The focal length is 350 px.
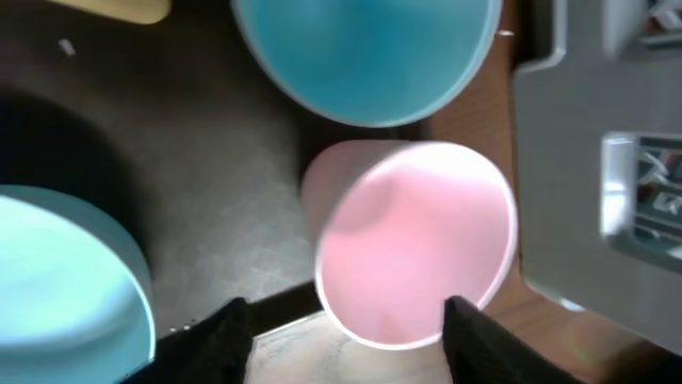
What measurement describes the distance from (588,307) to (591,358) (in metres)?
0.152

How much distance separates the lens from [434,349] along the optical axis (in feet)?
0.828

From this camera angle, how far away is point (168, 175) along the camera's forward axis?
0.548 ft

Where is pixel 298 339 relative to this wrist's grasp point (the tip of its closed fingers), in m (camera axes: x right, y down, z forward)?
(-0.027, 0.059, 0.122)

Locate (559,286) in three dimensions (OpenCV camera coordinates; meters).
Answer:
(0.141, 0.061, 0.223)

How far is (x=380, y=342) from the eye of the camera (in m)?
0.123

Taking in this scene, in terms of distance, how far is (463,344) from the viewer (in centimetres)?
7.1

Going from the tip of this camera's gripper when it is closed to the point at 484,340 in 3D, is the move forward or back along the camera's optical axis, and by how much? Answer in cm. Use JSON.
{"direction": "back", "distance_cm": 2.9}

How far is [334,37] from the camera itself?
0.554 feet

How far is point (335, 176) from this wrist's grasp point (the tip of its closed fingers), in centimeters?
4.9

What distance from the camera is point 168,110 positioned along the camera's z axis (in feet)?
0.524

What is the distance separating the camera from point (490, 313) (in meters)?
0.258

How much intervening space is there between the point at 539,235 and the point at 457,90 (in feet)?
0.536

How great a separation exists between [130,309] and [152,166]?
77 millimetres

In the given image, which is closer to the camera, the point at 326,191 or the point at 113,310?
the point at 326,191

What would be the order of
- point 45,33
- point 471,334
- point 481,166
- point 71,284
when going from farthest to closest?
point 71,284 → point 45,33 → point 481,166 → point 471,334

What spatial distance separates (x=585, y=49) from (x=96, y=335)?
28.2 centimetres

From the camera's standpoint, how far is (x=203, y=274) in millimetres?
185

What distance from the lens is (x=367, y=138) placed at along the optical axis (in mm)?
191

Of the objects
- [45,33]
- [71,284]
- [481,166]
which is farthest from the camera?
[71,284]

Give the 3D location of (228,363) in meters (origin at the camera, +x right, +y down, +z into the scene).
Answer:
(-0.028, 0.041, 0.082)

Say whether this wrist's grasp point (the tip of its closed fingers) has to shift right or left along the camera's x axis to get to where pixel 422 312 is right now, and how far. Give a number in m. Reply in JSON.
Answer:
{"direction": "right", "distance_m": 0.032}

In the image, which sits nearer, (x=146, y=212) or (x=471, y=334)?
(x=471, y=334)

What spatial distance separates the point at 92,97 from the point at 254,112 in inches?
2.72

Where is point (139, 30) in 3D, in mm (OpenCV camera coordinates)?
(-89, -70, 148)

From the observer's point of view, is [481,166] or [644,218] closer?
[481,166]

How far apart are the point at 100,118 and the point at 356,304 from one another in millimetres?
138
